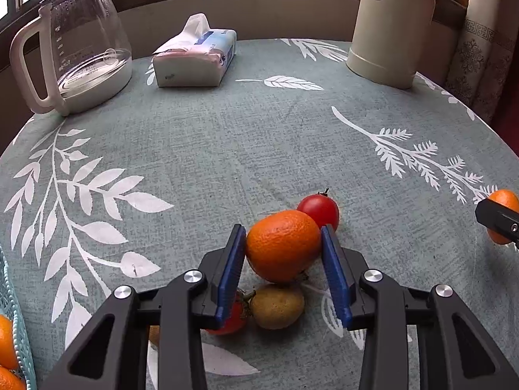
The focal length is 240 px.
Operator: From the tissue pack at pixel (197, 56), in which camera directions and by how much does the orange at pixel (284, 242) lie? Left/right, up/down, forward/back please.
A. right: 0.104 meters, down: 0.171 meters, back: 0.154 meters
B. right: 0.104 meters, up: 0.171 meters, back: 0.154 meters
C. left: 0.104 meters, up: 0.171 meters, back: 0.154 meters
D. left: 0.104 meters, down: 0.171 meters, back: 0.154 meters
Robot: A
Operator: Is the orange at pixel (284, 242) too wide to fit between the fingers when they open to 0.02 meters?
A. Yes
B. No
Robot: A
